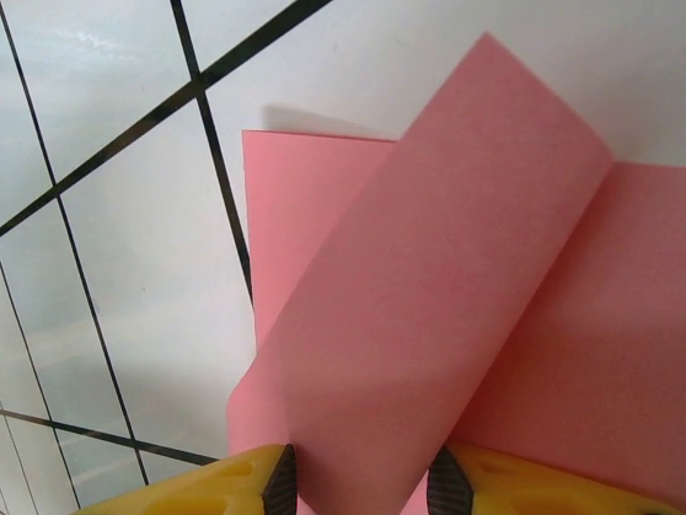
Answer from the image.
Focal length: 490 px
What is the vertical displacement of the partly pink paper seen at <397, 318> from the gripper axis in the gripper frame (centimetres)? 3.3 cm up
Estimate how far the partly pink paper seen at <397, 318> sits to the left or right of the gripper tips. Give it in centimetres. 0.4 cm to the right
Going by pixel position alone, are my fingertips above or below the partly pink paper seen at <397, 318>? below
